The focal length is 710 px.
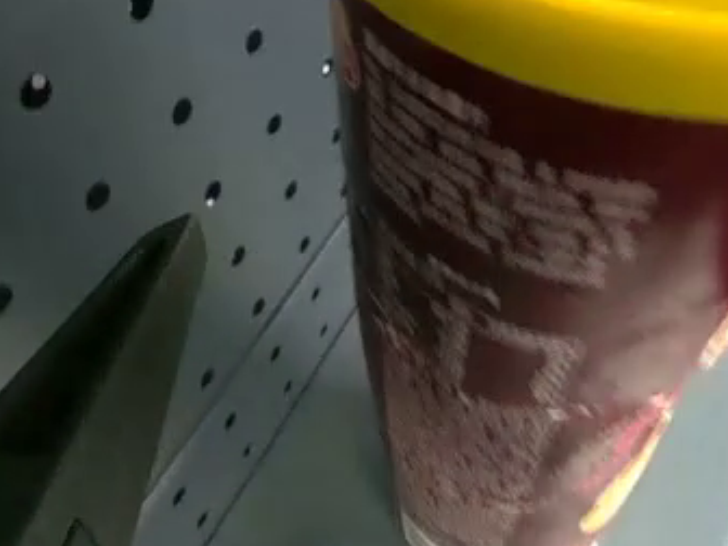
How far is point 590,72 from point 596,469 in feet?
0.27

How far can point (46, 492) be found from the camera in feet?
0.25

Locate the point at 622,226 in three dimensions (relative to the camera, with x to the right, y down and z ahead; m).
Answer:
(0.024, -0.004, 0.064)

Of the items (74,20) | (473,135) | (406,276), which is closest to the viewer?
(473,135)

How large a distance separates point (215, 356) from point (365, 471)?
75 millimetres

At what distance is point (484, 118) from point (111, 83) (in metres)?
0.09

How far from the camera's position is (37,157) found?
0.407 feet

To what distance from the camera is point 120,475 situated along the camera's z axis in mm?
93

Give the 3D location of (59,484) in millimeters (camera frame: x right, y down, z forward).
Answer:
(-32, 22, 78)

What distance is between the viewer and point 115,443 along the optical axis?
0.09m

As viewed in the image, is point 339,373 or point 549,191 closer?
point 549,191

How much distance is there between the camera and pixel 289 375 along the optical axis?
245 millimetres

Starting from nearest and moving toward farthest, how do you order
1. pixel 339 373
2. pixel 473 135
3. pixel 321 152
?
1. pixel 473 135
2. pixel 321 152
3. pixel 339 373

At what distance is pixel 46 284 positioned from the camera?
13.6 cm

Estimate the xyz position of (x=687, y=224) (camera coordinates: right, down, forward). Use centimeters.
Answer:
(3.0, -0.4, 6.3)

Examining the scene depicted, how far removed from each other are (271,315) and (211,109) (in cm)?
7.8

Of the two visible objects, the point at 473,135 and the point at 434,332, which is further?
the point at 434,332

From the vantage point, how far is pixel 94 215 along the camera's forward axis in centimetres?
14.0

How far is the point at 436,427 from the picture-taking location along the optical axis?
11.2cm

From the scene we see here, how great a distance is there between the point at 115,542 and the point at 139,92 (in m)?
0.08

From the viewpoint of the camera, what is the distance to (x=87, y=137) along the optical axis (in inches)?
5.17

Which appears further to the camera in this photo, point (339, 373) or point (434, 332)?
point (339, 373)
